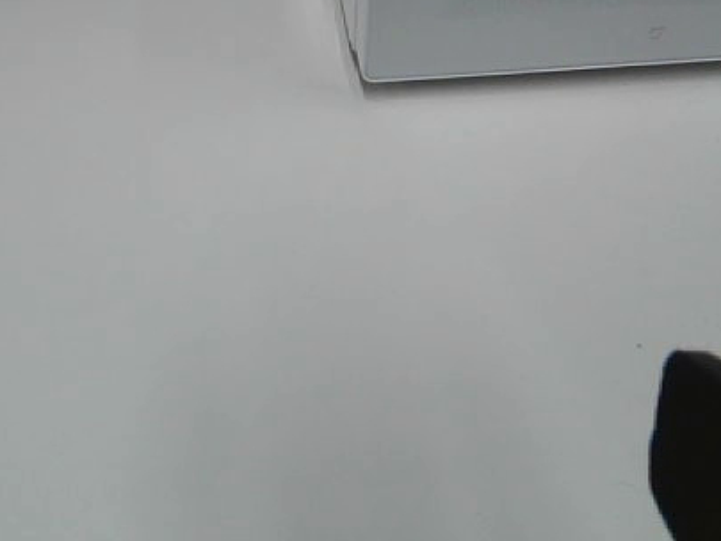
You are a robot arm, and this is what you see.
Q: Estimate how far from the lens point column 550, row 406 is.
A: Roughly 419 mm from the viewpoint.
Q: Can you tell me which is farther away, point column 193, row 463 or point column 127, row 84?
A: My answer is point column 127, row 84.
Q: What distance separates point column 675, row 445 from the camera?
A: About 121 mm.
Q: Camera-to-point column 241, row 20 range?
A: That's 580 mm.
Q: Range to point column 643, row 282?
A: About 464 mm.
Q: Determine whether point column 680, row 15 is located at a distance greater than 890 mm from the camera. Write 1 for yes and 0 for no.
A: 0
